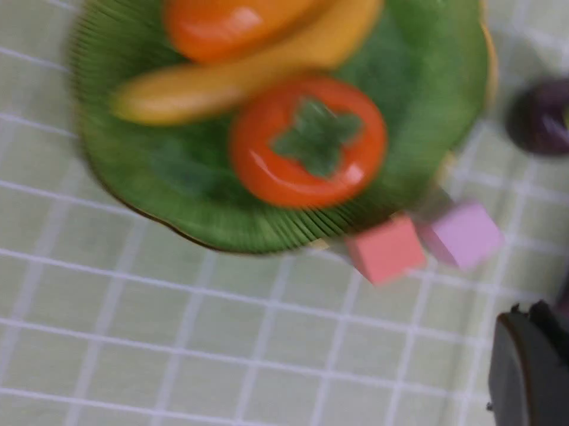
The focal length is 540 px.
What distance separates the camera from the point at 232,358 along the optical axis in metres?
0.332

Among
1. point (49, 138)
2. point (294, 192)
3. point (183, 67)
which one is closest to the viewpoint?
point (294, 192)

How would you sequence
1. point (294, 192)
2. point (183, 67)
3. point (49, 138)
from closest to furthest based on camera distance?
1. point (294, 192)
2. point (183, 67)
3. point (49, 138)

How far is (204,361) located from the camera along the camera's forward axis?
13.02 inches

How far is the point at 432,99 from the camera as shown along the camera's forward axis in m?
0.321

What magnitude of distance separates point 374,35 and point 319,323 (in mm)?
181

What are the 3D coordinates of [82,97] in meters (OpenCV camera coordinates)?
(-0.114, -0.065, 0.314)

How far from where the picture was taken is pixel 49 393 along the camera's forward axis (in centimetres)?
32.1

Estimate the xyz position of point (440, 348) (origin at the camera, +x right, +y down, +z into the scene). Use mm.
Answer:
(102, 89, 345)

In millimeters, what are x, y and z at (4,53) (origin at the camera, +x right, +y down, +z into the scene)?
(-166, -95, 334)

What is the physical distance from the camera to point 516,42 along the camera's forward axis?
36.3cm

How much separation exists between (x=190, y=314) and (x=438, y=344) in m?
0.160

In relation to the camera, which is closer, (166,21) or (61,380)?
(166,21)

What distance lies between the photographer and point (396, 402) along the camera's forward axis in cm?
34.1

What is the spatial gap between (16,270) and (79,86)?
113mm

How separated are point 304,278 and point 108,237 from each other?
4.77 inches

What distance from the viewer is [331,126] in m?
0.250

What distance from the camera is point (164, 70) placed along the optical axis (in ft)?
1.012

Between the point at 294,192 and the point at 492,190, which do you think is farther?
the point at 492,190

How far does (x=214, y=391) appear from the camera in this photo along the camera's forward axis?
1.084ft

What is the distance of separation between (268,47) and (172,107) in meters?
0.059

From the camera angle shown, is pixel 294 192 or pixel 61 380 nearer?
pixel 294 192

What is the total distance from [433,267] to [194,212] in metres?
0.158
